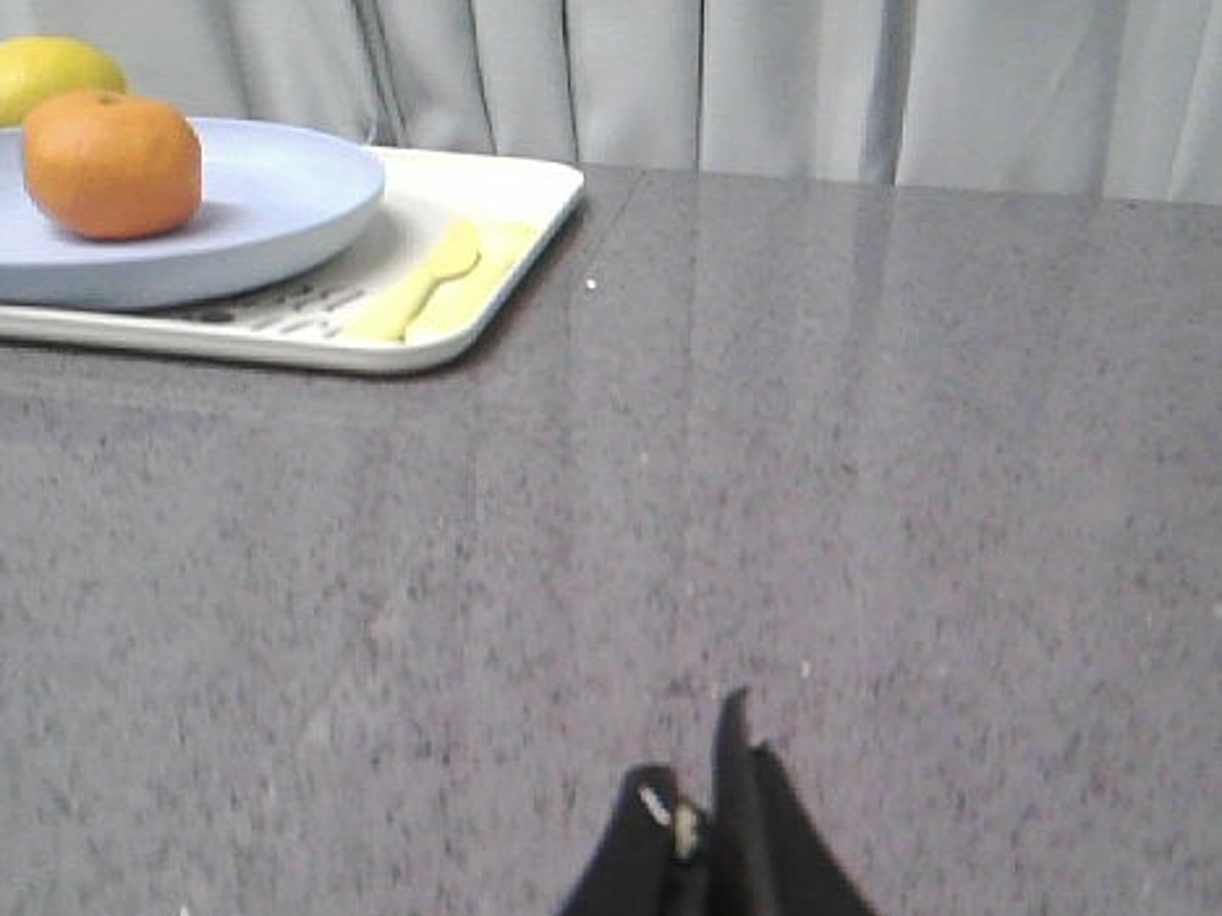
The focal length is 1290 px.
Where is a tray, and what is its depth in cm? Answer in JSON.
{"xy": [286, 325], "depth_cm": 50.5}
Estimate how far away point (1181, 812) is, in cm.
28.5
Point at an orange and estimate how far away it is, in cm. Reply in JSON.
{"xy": [111, 163], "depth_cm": 53.6}
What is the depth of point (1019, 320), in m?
0.546
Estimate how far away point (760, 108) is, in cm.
72.2
